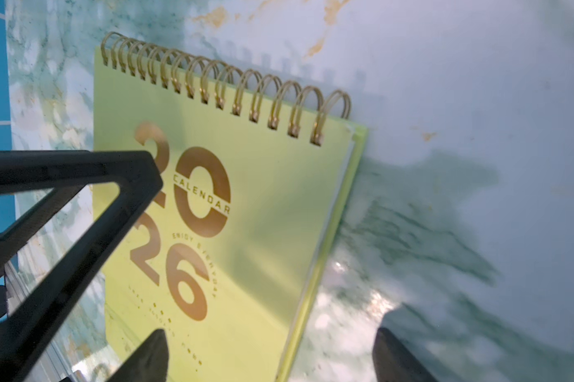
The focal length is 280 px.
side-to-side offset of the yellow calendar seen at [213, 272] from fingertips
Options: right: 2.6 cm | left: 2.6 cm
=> left: 2.6 cm
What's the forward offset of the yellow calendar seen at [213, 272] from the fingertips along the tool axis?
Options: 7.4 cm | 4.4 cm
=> 4.4 cm
